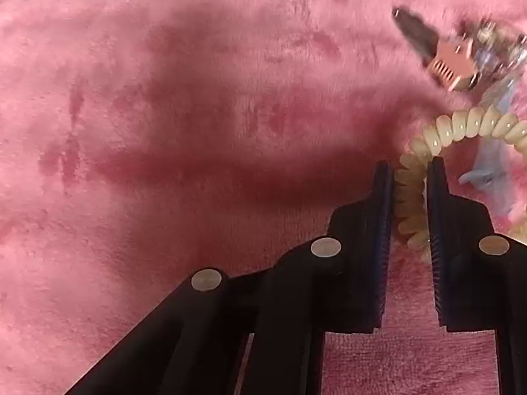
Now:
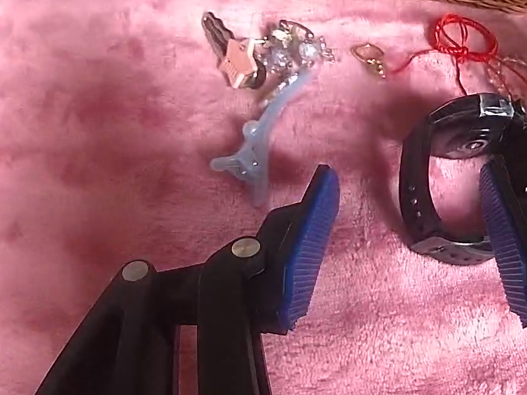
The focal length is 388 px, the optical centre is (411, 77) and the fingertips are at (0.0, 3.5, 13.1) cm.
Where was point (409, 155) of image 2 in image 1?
out of view
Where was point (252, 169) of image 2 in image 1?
[494, 180]
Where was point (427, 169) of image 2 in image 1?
out of view
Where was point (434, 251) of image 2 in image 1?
out of view
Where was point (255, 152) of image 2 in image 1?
[495, 162]
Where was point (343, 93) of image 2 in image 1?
out of view
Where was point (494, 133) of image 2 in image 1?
out of view
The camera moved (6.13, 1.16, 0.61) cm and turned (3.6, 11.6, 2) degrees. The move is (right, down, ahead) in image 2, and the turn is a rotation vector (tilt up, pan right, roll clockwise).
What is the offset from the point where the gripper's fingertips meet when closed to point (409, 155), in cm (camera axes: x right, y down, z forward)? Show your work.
Match in image 1: out of view, so can't triangulate
Depth ≈ 13.9 cm
Right of the camera = (x - centre x) · depth / focal length = (409 - 411) · 13.9 / 388 = -0.1 cm
Down from the camera = (y - centre y) · depth / focal length = (155 - 77) · 13.9 / 388 = 2.8 cm
From the fingertips = (right, down, depth) - fingertips = (-0.1, 2.8, 13.9) - (0.0, 3.5, 13.1) = (-0.1, -0.7, 0.8) cm
If I closed now, would that point be between the fingertips? maybe
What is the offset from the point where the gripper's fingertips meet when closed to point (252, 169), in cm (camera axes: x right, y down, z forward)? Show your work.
Match in image 1: (494, 180)
Lens distortion: too large to triangulate
Depth ≈ 12.8 cm
Right of the camera ≈ -5.7 cm
Down from the camera ≈ 3.3 cm
From the fingertips = (right, down, depth) - fingertips = (-5.7, 3.3, 12.8) - (0.0, 3.5, 13.1) = (-5.7, -0.2, -0.3) cm
If I closed now, would that point be between the fingertips? no
